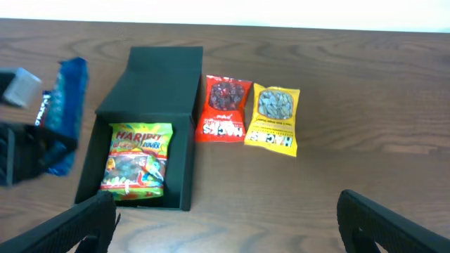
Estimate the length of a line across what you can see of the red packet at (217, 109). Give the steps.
Real size ~ 9.1 cm
Edge pixels: (203, 108), (243, 113)
Size in pixels = sqrt((243 - 203)**2 + (113 - 108)**2) = 40 px
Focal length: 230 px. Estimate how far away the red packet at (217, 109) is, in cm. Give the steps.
Distance = focal length * real size / size in pixels = 230 * 9.1 / 40 = 52.3 cm
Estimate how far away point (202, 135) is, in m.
0.513
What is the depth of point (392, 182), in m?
0.472
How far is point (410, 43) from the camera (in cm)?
60.7
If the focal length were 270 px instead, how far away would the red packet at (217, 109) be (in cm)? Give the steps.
Distance = focal length * real size / size in pixels = 270 * 9.1 / 40 = 61.4 cm
